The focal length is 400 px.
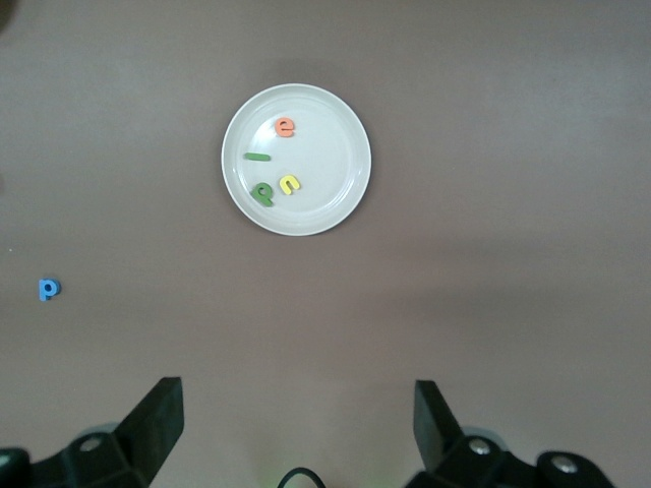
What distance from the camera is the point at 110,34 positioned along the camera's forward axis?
19.84 inches

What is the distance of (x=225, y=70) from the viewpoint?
516mm

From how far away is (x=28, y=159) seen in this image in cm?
53.8

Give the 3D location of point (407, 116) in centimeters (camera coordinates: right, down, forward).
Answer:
(10.8, -17.6, 53.5)

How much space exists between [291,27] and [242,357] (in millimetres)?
477

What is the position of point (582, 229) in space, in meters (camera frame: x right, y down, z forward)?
(0.374, -0.024, 0.575)

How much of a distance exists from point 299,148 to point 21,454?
475 mm

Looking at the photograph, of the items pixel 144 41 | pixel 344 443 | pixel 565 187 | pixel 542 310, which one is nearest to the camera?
pixel 144 41

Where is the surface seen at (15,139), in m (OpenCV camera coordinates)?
(-0.426, -0.145, 0.532)

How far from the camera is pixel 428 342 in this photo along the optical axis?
24.03 inches

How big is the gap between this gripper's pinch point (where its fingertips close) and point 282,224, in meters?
0.40

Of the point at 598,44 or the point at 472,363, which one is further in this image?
the point at 472,363

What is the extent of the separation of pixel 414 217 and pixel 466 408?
1.083 ft

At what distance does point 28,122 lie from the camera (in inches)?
20.75

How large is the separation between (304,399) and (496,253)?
1.229 ft

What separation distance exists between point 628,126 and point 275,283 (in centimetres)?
54.6

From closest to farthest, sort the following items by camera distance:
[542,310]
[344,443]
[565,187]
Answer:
1. [565,187]
2. [542,310]
3. [344,443]

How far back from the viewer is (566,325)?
608mm

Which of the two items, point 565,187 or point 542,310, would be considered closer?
point 565,187

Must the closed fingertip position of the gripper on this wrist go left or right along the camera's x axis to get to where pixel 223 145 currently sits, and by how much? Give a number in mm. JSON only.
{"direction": "left", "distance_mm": 126}

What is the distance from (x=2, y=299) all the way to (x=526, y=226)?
2.577 feet

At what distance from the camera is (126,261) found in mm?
574

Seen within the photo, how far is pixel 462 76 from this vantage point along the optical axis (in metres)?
0.52

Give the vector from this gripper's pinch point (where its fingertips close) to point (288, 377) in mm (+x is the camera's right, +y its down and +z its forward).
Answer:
(-52, 149, 458)

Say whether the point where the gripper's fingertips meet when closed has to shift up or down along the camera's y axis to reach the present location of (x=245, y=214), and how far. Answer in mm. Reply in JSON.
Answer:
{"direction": "up", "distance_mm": 103}

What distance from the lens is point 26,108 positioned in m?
0.52

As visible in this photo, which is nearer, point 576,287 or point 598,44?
point 598,44
